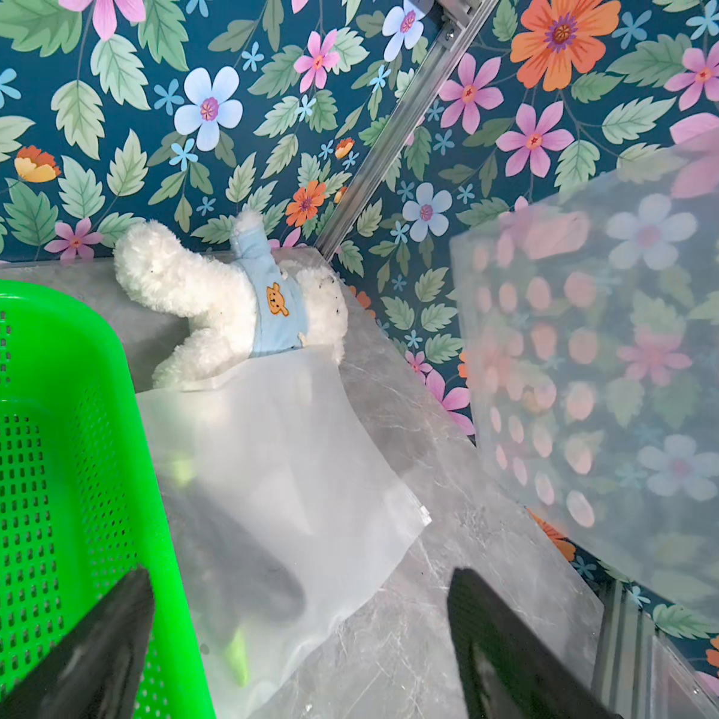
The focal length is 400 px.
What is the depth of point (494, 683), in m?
0.076
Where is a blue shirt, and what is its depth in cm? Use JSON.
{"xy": [281, 318], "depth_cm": 46.4}
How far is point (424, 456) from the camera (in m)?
0.573
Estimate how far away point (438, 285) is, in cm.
70.1
